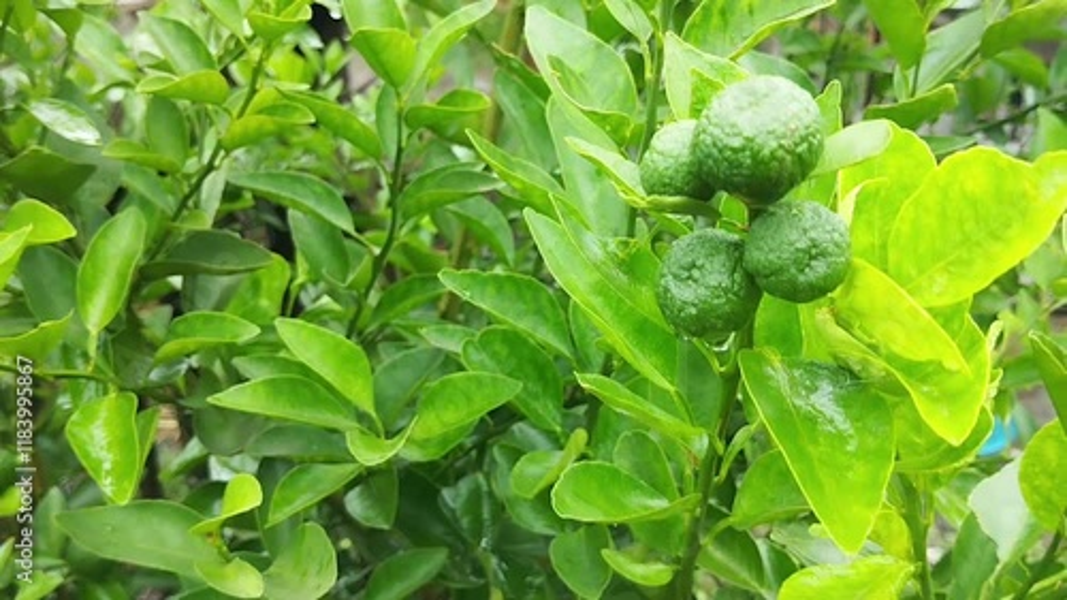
### Report the depth value at the green leaf at pixel x=826, y=438.
56.7 centimetres

### Distance of the spot at x=997, y=238 from the lens?
53.7 centimetres

### Is the spot at x=873, y=406 further back in the scene than the spot at x=696, y=379? True or false?
false

